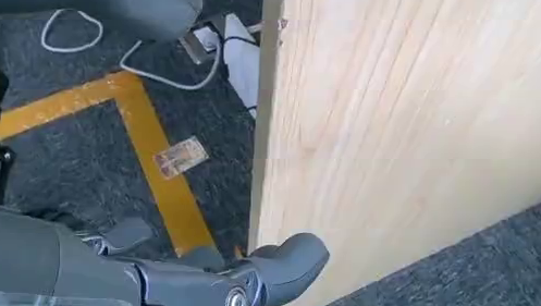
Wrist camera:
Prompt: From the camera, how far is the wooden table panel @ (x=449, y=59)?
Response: That's 29.6 cm.

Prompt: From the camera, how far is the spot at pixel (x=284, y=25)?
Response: That's 19.3 cm.

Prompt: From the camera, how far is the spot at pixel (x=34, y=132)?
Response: That's 77.8 cm.

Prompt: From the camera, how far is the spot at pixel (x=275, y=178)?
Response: That's 30.5 cm.

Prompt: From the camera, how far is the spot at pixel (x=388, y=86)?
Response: That's 28.5 cm.

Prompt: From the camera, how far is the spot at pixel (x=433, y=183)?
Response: That's 48.8 cm.

